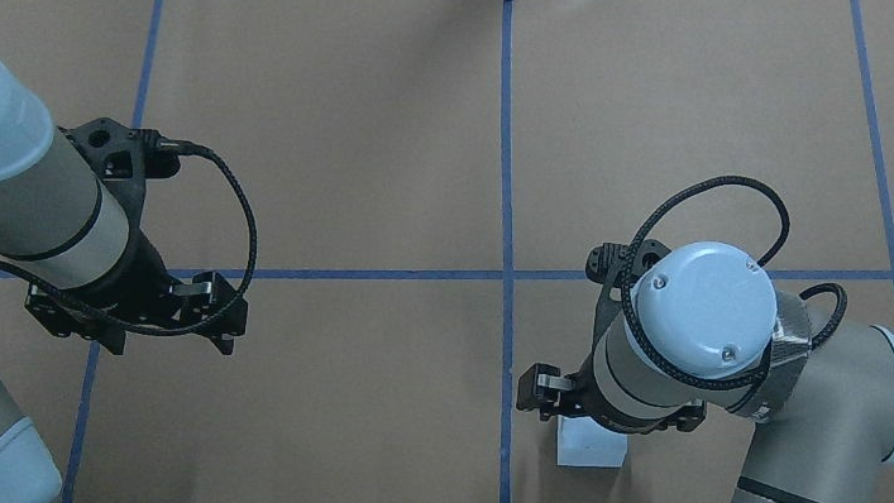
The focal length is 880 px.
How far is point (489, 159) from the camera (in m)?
0.946
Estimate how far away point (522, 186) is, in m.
0.937
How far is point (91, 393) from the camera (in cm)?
85.2
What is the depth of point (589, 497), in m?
0.820
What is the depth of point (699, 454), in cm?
83.5
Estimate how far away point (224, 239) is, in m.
0.909
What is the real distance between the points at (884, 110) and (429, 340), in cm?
56.6
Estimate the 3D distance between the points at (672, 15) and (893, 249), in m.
0.371
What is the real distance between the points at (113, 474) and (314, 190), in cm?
34.8
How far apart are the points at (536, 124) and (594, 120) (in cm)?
6.4
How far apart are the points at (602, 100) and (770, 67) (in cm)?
19.5
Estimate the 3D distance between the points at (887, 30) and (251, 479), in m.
0.857
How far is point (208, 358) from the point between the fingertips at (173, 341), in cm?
12.0
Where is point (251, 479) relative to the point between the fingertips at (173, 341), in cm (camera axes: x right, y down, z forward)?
4.0, 12.5, 8.0
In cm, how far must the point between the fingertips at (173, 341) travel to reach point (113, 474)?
17.0
